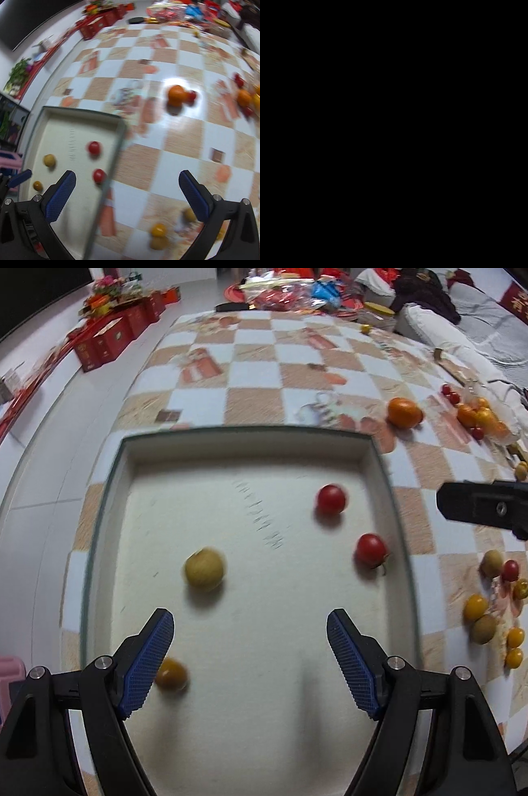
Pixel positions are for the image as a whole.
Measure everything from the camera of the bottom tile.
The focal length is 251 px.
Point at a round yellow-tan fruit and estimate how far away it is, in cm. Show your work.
Pixel: (204, 568)
Edges: (195, 589), (213, 548)
Size in the image = √((213 - 195)² + (589 - 548)²) = 45 px
Physical size ≈ 2.7 cm
Distance from the camera = focal length · physical size / size in the image = 251 · 2.7 / 45 = 15.1 cm
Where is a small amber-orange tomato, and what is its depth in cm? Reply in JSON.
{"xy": [172, 673], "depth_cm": 12.9}
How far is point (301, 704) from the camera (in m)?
0.137
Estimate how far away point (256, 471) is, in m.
0.195
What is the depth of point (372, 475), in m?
0.182
